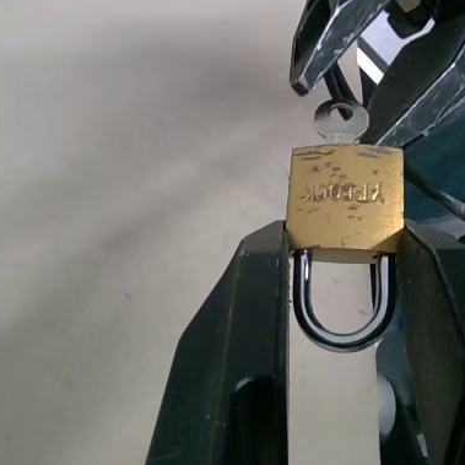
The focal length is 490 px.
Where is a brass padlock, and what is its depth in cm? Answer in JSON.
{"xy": [345, 195], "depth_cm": 9.7}
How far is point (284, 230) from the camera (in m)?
0.094
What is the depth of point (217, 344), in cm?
6.5
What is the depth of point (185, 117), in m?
0.235
